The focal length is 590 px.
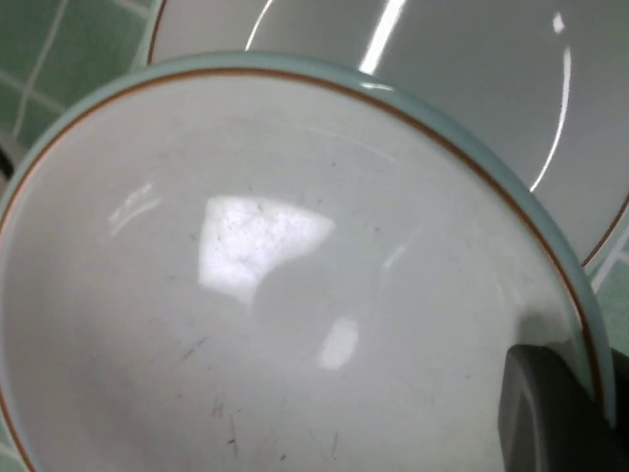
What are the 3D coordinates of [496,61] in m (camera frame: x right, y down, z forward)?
(0.060, -0.058, 0.196)

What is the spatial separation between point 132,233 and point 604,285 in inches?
6.43

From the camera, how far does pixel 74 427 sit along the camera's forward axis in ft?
0.454

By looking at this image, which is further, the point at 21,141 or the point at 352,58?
the point at 21,141

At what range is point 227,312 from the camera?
13.2cm

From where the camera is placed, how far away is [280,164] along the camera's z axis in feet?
0.366

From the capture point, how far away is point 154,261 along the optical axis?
0.431 feet

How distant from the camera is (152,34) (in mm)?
214

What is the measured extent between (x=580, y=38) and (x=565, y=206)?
0.054 meters

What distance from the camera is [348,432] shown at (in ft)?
0.432

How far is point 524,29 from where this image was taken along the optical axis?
191 millimetres

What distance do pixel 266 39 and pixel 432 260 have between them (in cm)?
13.3

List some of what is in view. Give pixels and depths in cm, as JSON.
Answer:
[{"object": "plate", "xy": [464, 85], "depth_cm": 20.0}, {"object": "bowl", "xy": [275, 275], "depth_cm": 12.6}]

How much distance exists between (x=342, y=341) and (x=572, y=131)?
0.117m

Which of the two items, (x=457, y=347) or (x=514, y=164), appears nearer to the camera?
(x=457, y=347)

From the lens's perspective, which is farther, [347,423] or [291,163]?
[347,423]

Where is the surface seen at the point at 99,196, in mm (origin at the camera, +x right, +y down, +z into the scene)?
(-44, -8, 122)

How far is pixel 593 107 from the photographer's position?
19.0cm
